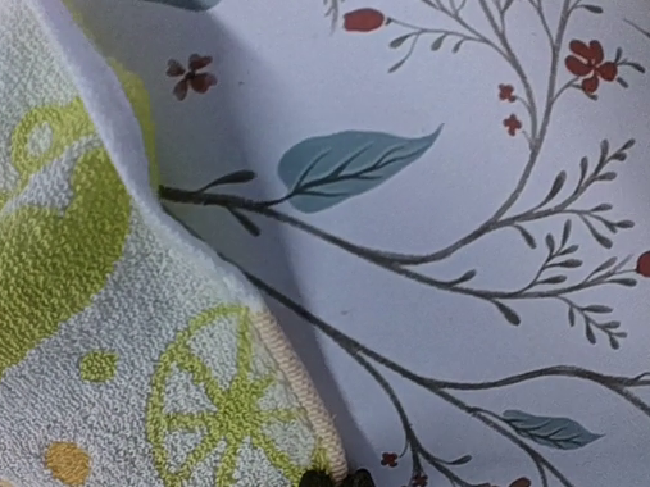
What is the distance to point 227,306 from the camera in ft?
0.28

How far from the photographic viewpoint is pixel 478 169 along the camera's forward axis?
0.08 metres

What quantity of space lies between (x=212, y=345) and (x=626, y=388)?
98 mm

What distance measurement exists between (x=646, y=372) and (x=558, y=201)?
5.1cm

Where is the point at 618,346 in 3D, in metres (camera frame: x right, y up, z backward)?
(0.069, -0.023, -0.084)

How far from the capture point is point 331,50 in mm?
83

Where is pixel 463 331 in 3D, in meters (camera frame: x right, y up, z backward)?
(0.029, -0.018, -0.087)

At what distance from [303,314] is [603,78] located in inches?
3.32

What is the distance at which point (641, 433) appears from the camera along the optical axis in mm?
86

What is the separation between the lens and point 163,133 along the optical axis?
0.285 ft

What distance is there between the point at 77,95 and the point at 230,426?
0.256 feet

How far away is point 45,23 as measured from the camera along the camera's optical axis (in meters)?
0.08

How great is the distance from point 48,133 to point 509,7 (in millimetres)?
103

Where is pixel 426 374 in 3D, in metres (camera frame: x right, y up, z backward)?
(0.021, -0.028, -0.088)

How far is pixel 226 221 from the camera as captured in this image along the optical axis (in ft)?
0.29

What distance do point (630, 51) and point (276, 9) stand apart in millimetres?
81

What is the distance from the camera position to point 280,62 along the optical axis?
0.08 metres

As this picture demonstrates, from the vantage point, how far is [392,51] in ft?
0.27
